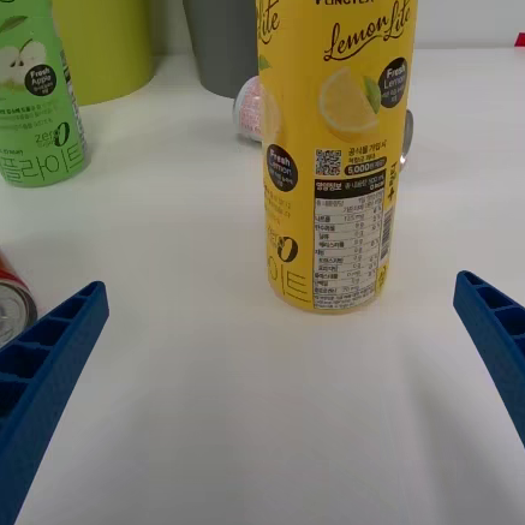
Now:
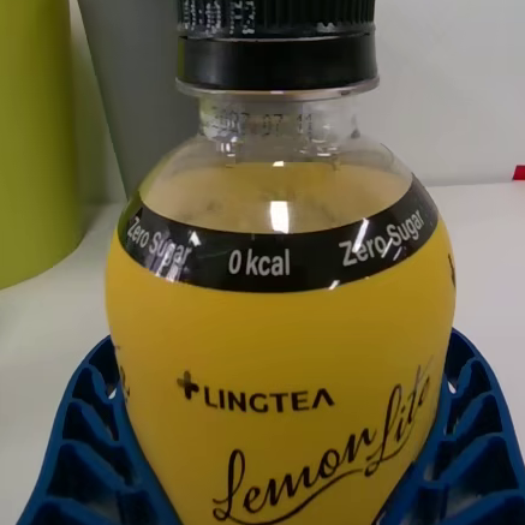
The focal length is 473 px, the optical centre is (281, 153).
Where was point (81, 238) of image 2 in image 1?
[151, 75]
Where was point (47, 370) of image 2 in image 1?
[145, 144]
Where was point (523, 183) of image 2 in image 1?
[524, 49]
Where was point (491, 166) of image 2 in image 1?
[497, 33]
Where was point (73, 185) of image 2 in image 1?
[146, 30]
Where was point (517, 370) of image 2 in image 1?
[478, 152]
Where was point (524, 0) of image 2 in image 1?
out of view
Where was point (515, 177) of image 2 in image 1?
[518, 43]
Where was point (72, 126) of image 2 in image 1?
out of view
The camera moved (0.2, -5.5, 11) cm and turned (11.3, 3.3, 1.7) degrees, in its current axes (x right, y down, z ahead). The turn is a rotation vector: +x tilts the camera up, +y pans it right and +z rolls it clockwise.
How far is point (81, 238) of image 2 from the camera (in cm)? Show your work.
Same point in image 1: (151, 75)
Lens distortion: small
With the camera's turn undone = (151, 75) rotated by (-11.3, -3.3, -1.7) degrees = (122, 173)
Parallax in y = 173 − 238 = -65 px
Pixels from centre = 173 − 153 = 20 px
Depth = (focal length × move down − pixels from centre × move ahead) / parallax = (473 × (-5.5) − 20 × 11) / (-65) = (-2601.5 − 220) / (-65) = -2821.5 / (-65) = 43.4 cm
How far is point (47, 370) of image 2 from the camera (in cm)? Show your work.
Same point in image 1: (145, 144)
Lens distortion: small
With the camera's turn undone = (145, 144) rotated by (-11.3, -3.3, -1.7) degrees = (114, 244)
Parallax in y = 244 − 370 = -126 px
Pixels from centre = 244 − 153 = 91 px
Depth = (focal length × move down − pixels from centre × move ahead) / parallax = (473 × (-5.5) − 91 × 11) / (-126) = (-2601.5 − 1001) / (-126) = -3602.5 / (-126) = 28.6 cm
